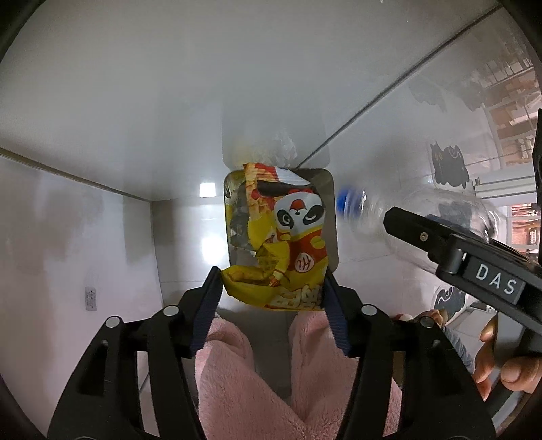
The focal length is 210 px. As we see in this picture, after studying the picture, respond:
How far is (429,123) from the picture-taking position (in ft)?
0.52

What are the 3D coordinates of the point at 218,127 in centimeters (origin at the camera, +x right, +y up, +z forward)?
(-5.0, 8.6, 18.1)

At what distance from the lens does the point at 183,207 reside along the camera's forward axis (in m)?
0.61

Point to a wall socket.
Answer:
(90, 298)

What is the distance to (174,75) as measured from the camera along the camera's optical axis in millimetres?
96

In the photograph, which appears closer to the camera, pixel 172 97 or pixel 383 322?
pixel 383 322

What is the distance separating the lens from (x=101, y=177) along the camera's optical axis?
0.25 metres

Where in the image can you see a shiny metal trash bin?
(330, 219)

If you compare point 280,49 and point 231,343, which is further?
point 231,343

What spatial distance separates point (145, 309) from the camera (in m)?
0.44

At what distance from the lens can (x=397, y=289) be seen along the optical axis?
0.80m

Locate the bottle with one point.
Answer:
(372,212)

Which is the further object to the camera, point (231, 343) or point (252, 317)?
point (252, 317)

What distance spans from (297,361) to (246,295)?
459mm

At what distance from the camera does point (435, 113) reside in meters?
0.14

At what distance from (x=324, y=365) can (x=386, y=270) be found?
57.6cm

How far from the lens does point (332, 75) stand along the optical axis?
109 mm

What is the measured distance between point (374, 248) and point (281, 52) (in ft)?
2.69

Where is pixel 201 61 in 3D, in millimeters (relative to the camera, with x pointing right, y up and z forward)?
(-40, 89, 88)

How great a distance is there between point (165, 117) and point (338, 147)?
21.0 cm
